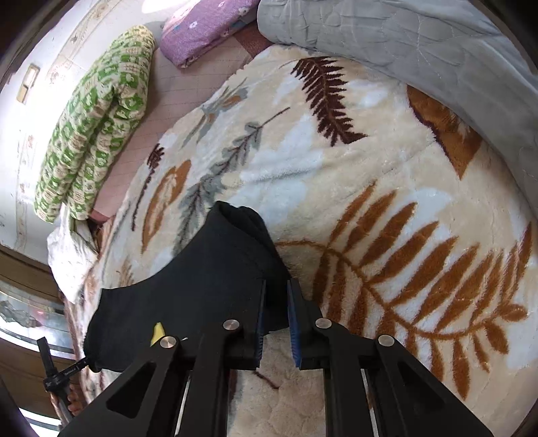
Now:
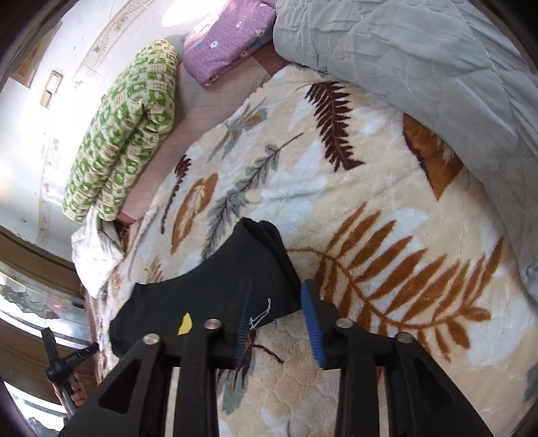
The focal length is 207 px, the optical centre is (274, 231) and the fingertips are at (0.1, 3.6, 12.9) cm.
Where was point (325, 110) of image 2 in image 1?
[315, 83]
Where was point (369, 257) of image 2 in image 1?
[386, 250]
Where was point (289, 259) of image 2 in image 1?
[278, 255]
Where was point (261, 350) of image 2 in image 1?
[249, 373]
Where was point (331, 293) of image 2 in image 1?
[338, 299]
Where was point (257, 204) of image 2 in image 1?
[236, 189]
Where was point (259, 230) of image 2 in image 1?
[240, 216]
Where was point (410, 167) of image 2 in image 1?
[424, 140]
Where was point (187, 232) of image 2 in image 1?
[157, 227]
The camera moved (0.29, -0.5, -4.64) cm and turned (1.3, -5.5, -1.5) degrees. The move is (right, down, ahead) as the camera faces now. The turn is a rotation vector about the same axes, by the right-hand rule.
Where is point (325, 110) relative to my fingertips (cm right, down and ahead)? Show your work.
Match in image 1: (315, 83)
Lens distortion: too large to triangulate
Estimated depth: about 24.4 cm
Right of the camera: about 7.0 cm
Down from the camera: about -16.7 cm
From the fingertips = (right, down, depth) - fingertips = (7.0, -16.7, 24.4) - (0.1, 3.6, 12.9) = (6.9, -20.3, 11.5) cm
Would the fingertips close on that exact spot? no
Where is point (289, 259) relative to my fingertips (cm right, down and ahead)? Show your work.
Match in image 1: (278, 255)
Lens distortion: small
Without the rotation = (278, 255) rotated by (-1.3, 5.5, 1.5) degrees = (297, 260)
Parallax in x = 297 - 289 = 8 px, too small to triangulate
Estimated depth: about 18.5 cm
Right of the camera = (x - centre x) * depth / focal length = (289 - 274) * 18.5 / 207 = 1.3 cm
Down from the camera = (y - centre y) * depth / focal length = (259 - 231) * 18.5 / 207 = 2.5 cm
From the fingertips = (right, down, depth) - fingertips = (1.3, 2.5, 18.5) - (0.1, 3.6, 12.9) = (1.2, -1.1, 5.6) cm
Would the fingertips close on that exact spot? no
